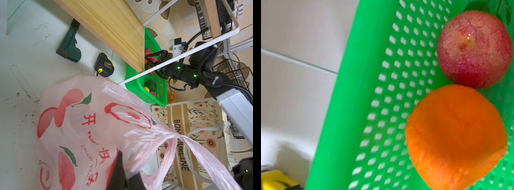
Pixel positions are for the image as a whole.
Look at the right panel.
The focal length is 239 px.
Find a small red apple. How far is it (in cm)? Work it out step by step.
Pixel: (474, 48)
Edges: (438, 39), (512, 59)
Size in the image = sqrt((512 - 438)^2 + (59 - 39)^2) = 77 px
Actual size ≈ 5.3 cm
Distance from the camera = focal length * actual size / size in the image = 239 * 5.3 / 77 = 16.5 cm
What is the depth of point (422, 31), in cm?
17.2
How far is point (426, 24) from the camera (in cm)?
17.4
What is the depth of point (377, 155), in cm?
15.0
